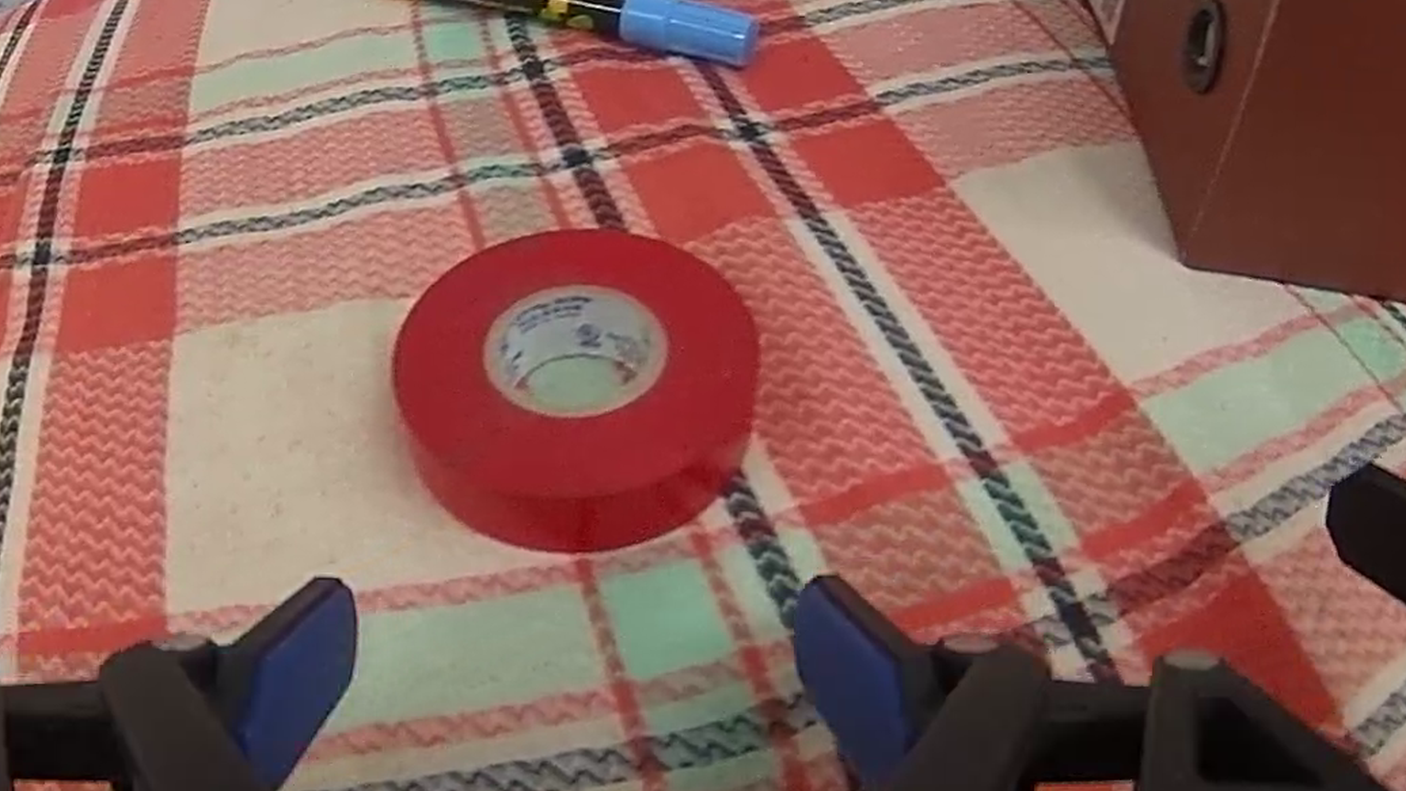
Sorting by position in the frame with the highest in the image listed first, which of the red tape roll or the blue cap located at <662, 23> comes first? the blue cap
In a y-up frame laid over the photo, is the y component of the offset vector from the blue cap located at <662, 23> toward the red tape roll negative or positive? negative
